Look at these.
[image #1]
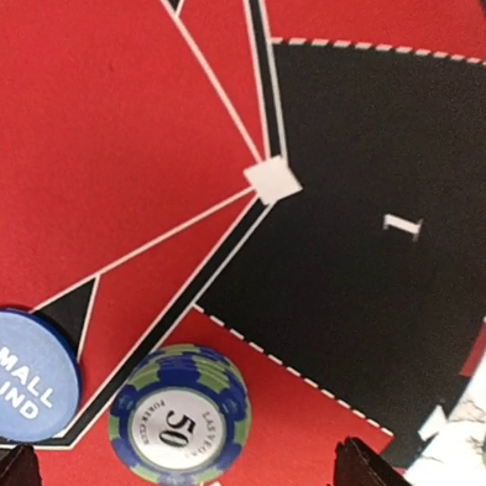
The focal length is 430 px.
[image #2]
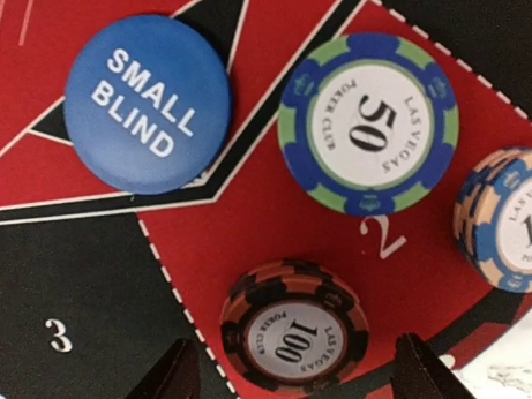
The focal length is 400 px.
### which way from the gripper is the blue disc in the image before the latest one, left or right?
Left.

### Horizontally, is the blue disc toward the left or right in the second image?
Left.

